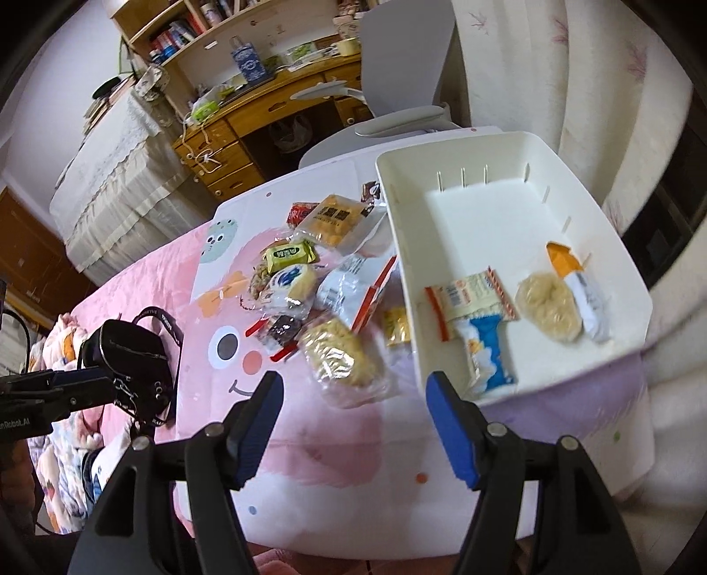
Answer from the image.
what depth is the surface at column 222, row 216 at
Answer in a sentence.
=> The surface at column 222, row 216 sits 21 in from the camera.
How far is the surface at column 439, row 327 from where the picture was taken? Answer in a sentence.
=> The estimated depth of the surface at column 439, row 327 from the camera is 11 in.
Does the surface at column 413, row 275 lie beyond 5 in of the camera? Return a boolean.
=> True
